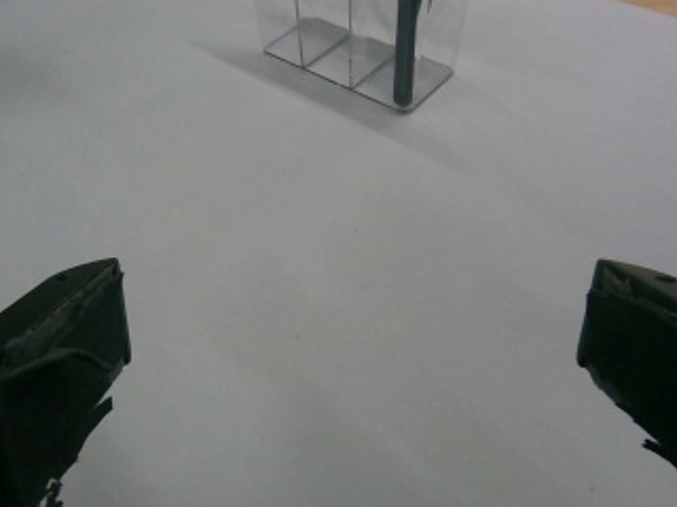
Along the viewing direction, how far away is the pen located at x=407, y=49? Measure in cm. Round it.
25 centimeters, roughly.
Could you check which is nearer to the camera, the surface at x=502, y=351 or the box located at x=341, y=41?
Should be the surface at x=502, y=351.
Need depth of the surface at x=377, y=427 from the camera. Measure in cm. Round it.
It's roughly 18 centimeters from the lens.
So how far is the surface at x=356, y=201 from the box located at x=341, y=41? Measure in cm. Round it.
10 centimeters or so.
